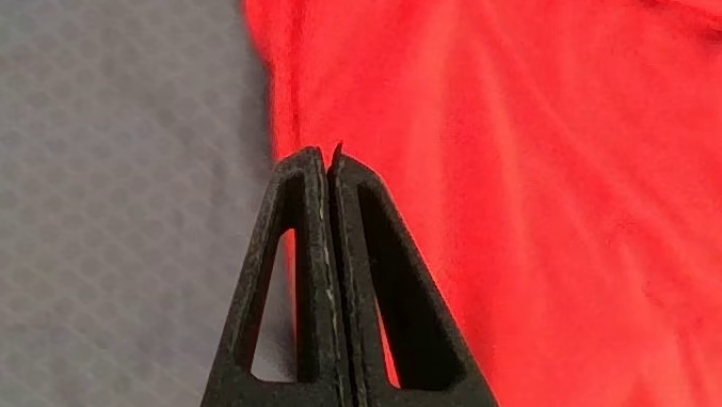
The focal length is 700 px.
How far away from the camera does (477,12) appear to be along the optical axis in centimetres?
24.5

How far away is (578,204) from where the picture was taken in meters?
0.255

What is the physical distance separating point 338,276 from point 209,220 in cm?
12.8

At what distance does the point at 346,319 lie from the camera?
0.093 m

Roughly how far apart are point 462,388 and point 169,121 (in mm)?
153

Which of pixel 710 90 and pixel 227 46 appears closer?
pixel 227 46

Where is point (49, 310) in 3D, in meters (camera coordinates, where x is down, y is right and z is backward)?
(0.032, -0.094, -0.199)

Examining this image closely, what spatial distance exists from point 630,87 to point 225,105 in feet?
0.489

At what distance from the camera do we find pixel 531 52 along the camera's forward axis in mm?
254

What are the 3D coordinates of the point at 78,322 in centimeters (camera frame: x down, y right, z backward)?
(3.6, -8.6, -20.3)

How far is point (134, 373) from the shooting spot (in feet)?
0.690

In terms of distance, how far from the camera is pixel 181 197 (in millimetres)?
216

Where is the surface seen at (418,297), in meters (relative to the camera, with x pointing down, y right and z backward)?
(0.013, 0.008, -0.100)

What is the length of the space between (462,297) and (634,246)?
6.8cm

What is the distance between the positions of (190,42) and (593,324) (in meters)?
0.166

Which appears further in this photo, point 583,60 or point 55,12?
point 583,60

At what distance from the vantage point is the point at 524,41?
0.829ft

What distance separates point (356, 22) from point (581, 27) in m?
0.087

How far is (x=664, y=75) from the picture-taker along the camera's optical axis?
27.4cm

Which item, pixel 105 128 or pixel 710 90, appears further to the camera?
pixel 710 90

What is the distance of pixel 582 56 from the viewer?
10.29 inches
